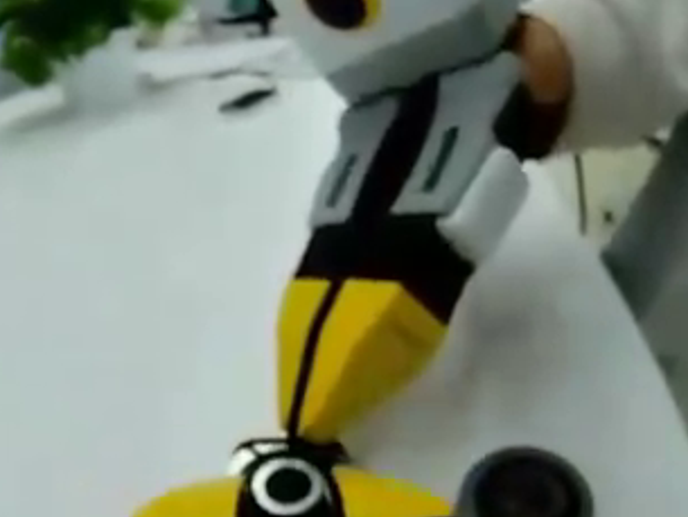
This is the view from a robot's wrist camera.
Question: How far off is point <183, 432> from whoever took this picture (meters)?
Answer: 0.158 m

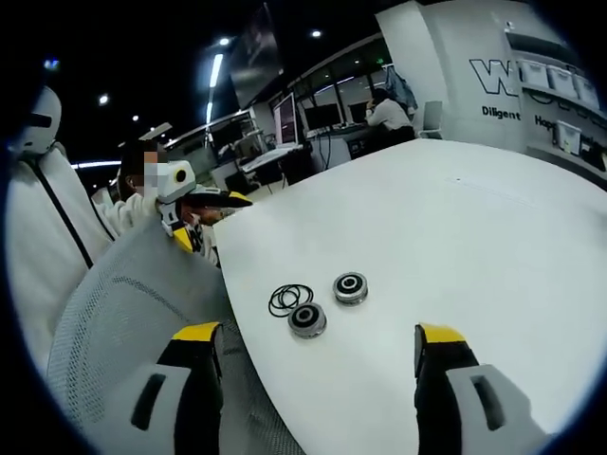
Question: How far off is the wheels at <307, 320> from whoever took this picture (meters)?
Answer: 0.203 m

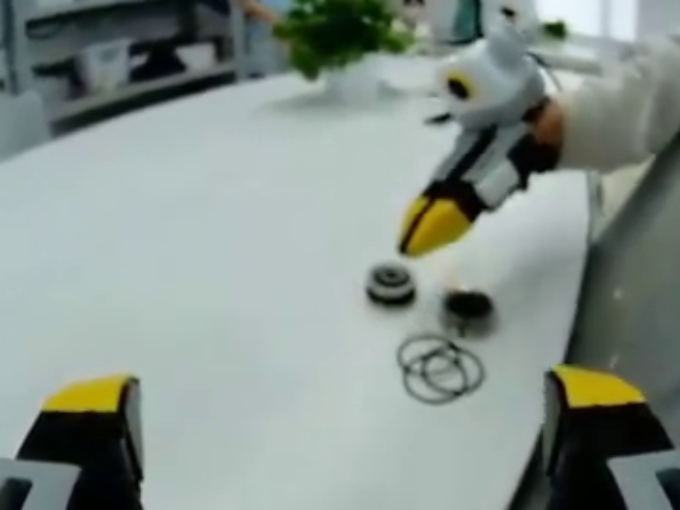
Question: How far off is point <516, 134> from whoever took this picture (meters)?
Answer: 0.268 m

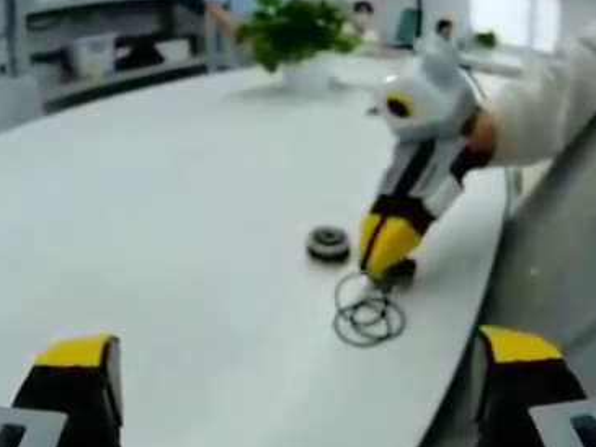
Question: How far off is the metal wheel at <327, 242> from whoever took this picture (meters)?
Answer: 0.322 m

